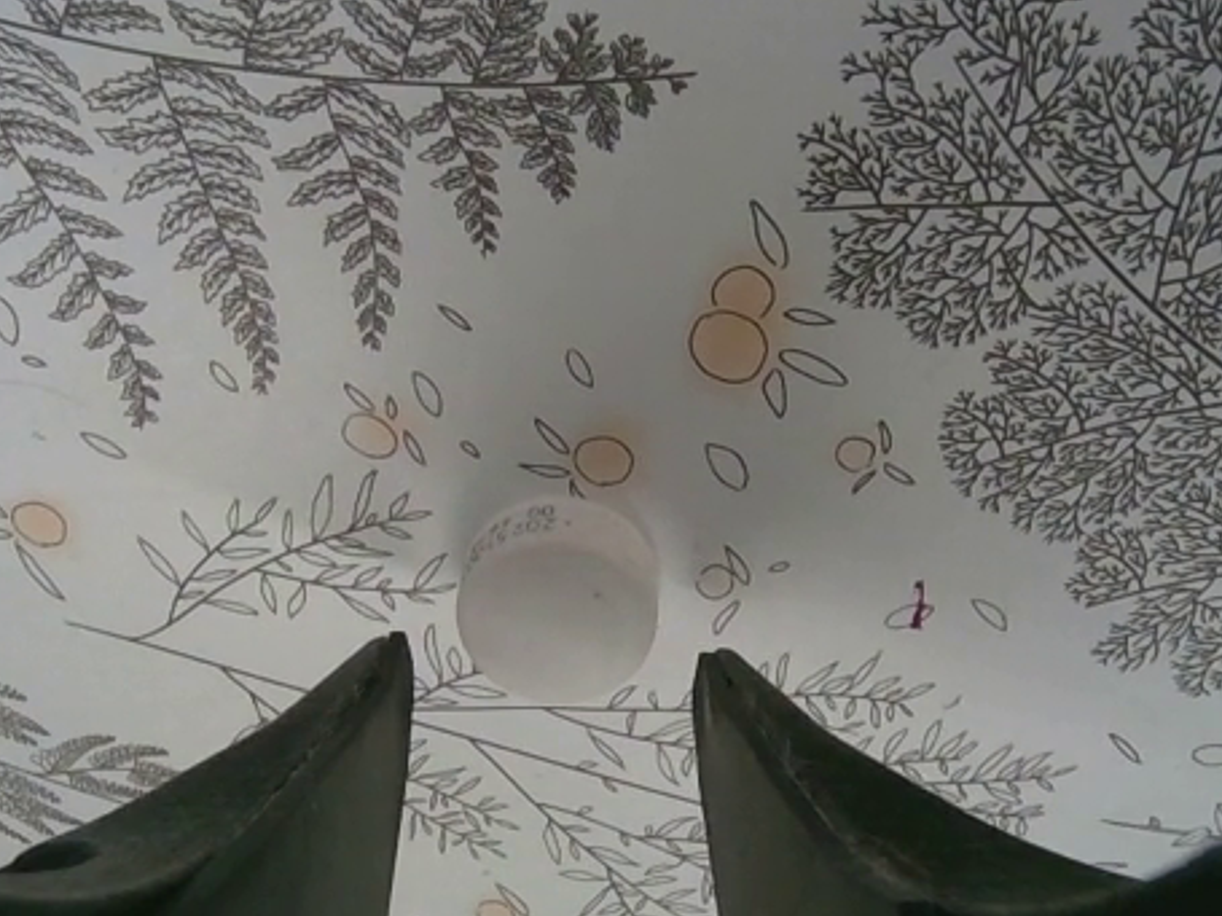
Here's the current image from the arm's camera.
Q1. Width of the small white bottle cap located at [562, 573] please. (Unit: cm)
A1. I'd put it at 2.9 cm.

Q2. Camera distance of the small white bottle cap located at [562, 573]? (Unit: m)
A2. Looks like 0.147 m.

